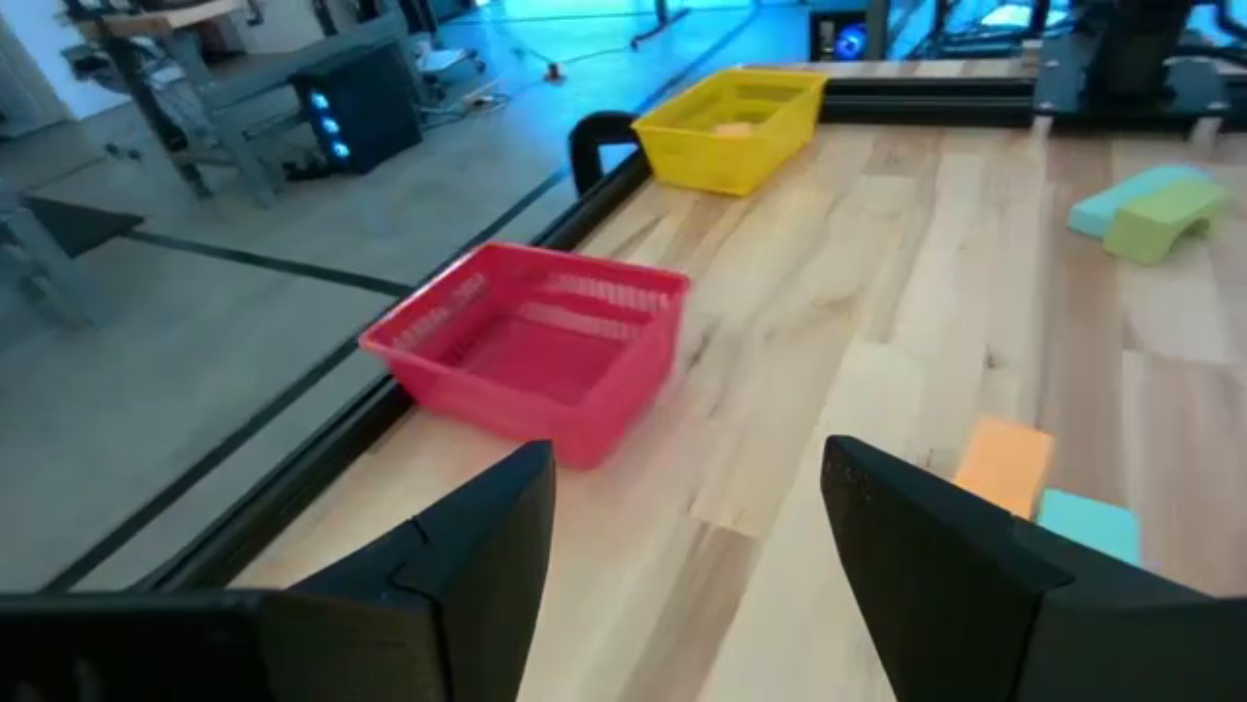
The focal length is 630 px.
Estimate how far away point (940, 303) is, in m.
0.38
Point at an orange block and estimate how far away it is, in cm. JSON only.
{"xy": [1002, 470], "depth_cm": 24.8}
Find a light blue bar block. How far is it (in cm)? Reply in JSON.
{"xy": [1094, 523], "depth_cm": 22.3}
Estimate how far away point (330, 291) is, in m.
2.37
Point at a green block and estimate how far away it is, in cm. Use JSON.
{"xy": [1171, 213], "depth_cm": 36.5}
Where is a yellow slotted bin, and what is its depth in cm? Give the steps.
Location: (704, 158)
Edge pixels: (658, 177), (827, 76)
Apparent size = √((827 - 658)² + (177 - 76)²) = 197 px
Actual size ≈ 17.8 cm
Depth = focal length × actual size / apparent size = 630 × 17.8 / 197 = 56.9 cm
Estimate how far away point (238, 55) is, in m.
3.49
